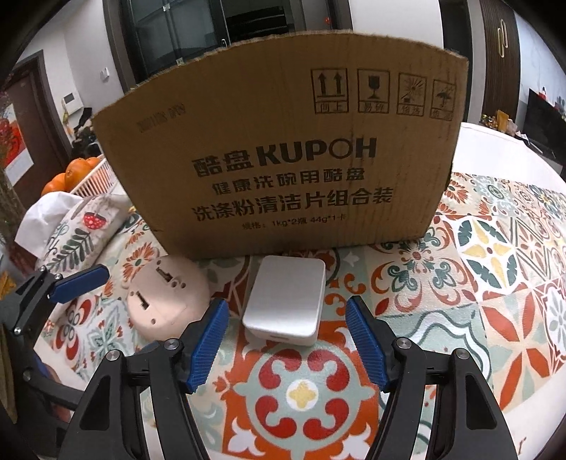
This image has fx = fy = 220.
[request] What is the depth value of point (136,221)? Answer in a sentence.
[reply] The estimated depth of point (136,221) from the camera is 25.2 centimeters.
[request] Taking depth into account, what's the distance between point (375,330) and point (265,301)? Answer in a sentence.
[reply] The distance separating point (375,330) and point (265,301) is roughly 6.7 centimeters.
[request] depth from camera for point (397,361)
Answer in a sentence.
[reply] The distance between the lens and point (397,361) is 6.6 centimeters.
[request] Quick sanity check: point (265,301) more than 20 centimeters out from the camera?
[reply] No.
